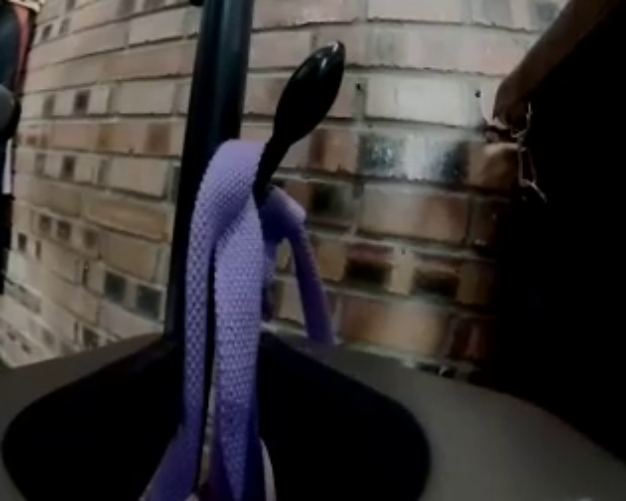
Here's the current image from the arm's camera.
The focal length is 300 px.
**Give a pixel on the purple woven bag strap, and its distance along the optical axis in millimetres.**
<221, 273>, 97 millimeters

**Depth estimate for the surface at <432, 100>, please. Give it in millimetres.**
Its depth is about 309 millimeters.

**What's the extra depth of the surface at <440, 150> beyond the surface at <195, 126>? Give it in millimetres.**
The gap is 210 millimeters.

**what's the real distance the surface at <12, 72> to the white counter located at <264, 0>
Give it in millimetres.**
There isn't a white counter in this view.

